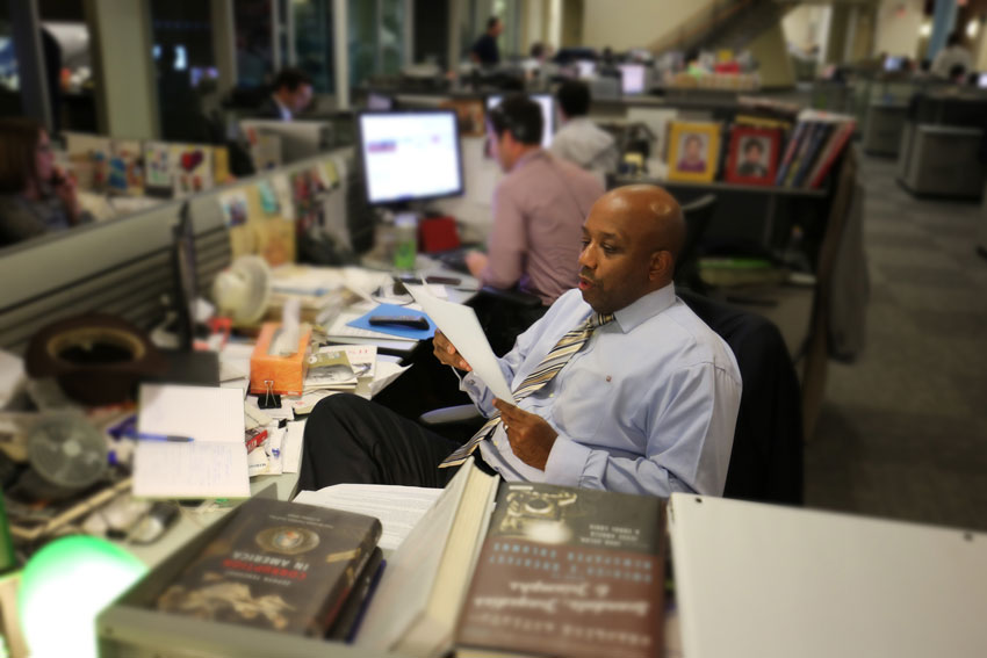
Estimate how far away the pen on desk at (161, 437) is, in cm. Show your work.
Endpoints: (127, 436), (192, 438)
True size ~ 5.9 cm
Apparent size = sqrt((192 - 127)**2 + (438 - 436)**2) = 65 px
Focal length ~ 770 px
Depth = focal length * true size / apparent size = 770 * 5.9 / 65 = 69.9 cm
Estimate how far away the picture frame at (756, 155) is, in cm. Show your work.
Endpoints: (753, 125), (753, 185)
True size ~ 23.8 cm
Apparent size = 185 - 125 = 60 px
Depth = focal length * true size / apparent size = 770 * 23.8 / 60 = 305.4 cm
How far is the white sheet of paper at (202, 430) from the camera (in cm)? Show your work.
Endpoints: (134, 451), (247, 451)
True size ~ 11.4 cm
Apparent size = 247 - 134 = 113 px
Depth = focal length * true size / apparent size = 770 * 11.4 / 113 = 77.7 cm
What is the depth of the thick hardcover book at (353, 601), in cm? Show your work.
Endpoints: (383, 551), (332, 641)
True size ~ 10.1 cm
Apparent size = sqrt((383 - 332)**2 + (641 - 551)**2) = 103 px
Depth = focal length * true size / apparent size = 770 * 10.1 / 103 = 75.5 cm
